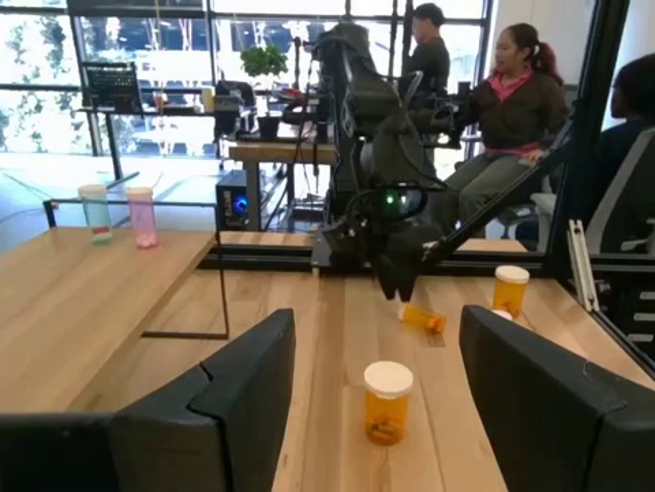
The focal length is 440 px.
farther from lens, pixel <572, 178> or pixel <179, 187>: pixel <179, 187>
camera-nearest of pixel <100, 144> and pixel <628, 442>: pixel <628, 442>
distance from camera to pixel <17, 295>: 0.37 meters
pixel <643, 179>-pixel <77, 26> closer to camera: pixel <643, 179>
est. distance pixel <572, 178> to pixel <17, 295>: 0.76 meters
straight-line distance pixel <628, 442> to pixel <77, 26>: 4.67 meters
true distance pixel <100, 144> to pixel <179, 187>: 1.04 meters
